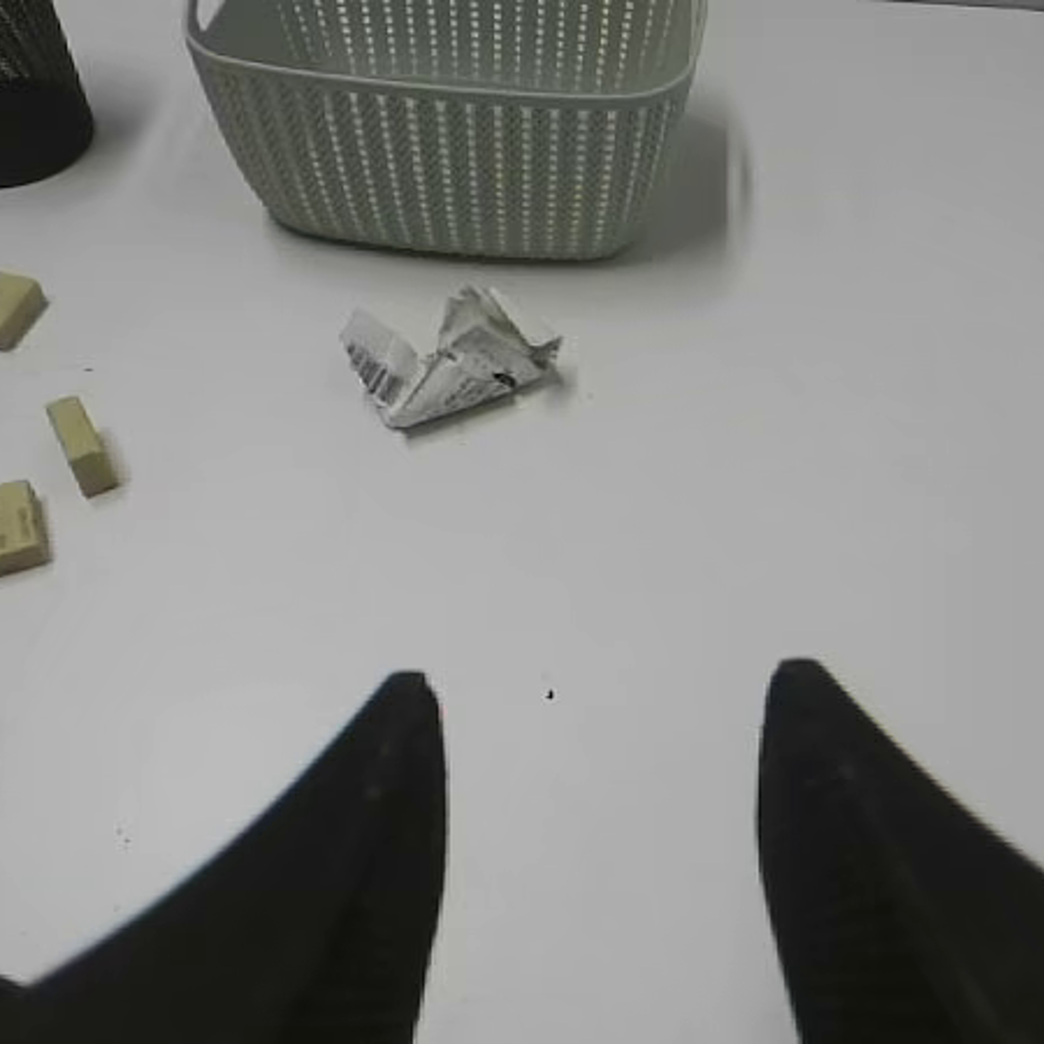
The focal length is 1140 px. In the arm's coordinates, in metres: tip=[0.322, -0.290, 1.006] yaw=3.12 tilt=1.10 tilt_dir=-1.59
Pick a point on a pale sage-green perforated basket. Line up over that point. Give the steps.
Pale sage-green perforated basket: at (455, 140)
Where the gripper would land: below the image
Offset right in the image ≈ -0.052 m
Offset up in the image ≈ 0.336 m
Image right, in the arm's axes = (cos(yaw), sin(yaw)) = (cos(3.12), sin(3.12)) = (-1.000, 0.022)
Image up, in the arm's axes = (-sin(yaw), cos(yaw)) = (-0.022, -1.000)
Move = offset right × image right + offset up × image up = -0.052 × (-1.000, 0.022) + 0.336 × (-0.022, -1.000) = (0.045, -0.337) m
New position = tip + move = (0.322, -0.290) + (0.045, -0.337) = (0.367, -0.627) m
Length of the move = √(0.045² + (-0.337)²) = 0.340 m
Lined up before moving (within 0.02 m)? 0.340 ≥ 0.02, so no
